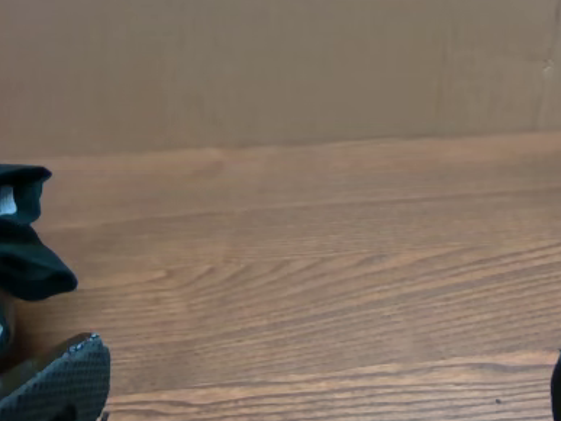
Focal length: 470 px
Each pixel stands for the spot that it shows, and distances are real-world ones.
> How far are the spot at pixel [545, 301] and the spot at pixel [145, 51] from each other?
approx. 19.5 in
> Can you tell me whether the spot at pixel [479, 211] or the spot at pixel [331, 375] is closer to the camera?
the spot at pixel [331, 375]
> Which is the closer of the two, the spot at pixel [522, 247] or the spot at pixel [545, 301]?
the spot at pixel [545, 301]
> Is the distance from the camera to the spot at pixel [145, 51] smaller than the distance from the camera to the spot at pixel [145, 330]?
no
